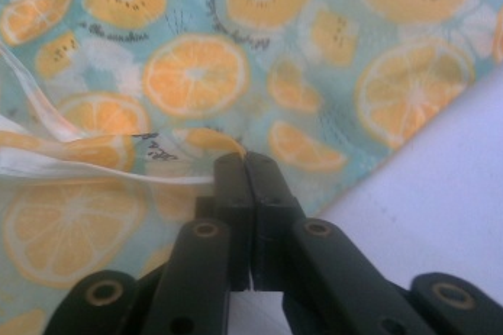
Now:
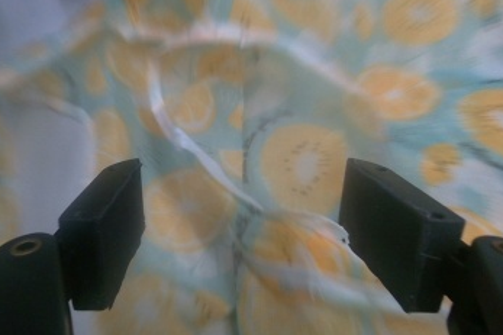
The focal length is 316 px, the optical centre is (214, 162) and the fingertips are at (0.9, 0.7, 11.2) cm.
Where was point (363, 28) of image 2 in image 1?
out of view
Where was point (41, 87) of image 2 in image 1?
out of view
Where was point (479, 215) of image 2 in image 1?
[112, 90]
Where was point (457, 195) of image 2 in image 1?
[83, 79]
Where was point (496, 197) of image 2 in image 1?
[123, 68]
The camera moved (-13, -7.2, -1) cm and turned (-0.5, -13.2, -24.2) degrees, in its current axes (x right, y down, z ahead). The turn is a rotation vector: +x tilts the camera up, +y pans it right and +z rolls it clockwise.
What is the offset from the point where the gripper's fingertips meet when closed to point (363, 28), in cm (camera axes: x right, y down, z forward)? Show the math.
Match in image 1: out of view, so can't triangulate
Depth by eye: about 21.8 cm
Right of the camera = (x - centre x) * depth / focal length = (363 - 214) * 21.8 / 316 = 10.3 cm
Down from the camera = (y - centre y) * depth / focal length = (28 - 162) * 21.8 / 316 = -9.2 cm
Offset = (right, down, depth) - fingertips = (10.3, -9.2, 21.8) - (0.9, 0.7, 11.2) = (9.4, -9.9, 10.6) cm
Would the fingertips close on that exact spot? no
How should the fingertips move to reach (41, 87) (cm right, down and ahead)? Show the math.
Match in image 1: out of view, so can't triangulate
Depth by eye: about 23.6 cm
Right of the camera = (x - centre x) * depth / focal length = (41 - 214) * 23.6 / 316 = -12.9 cm
Down from the camera = (y - centre y) * depth / focal length = (87 - 162) * 23.6 / 316 = -5.6 cm
Offset = (right, down, depth) - fingertips = (-12.9, -5.6, 23.6) - (0.9, 0.7, 11.2) = (-13.8, -6.3, 12.4) cm
Would the fingertips close on that exact spot? no
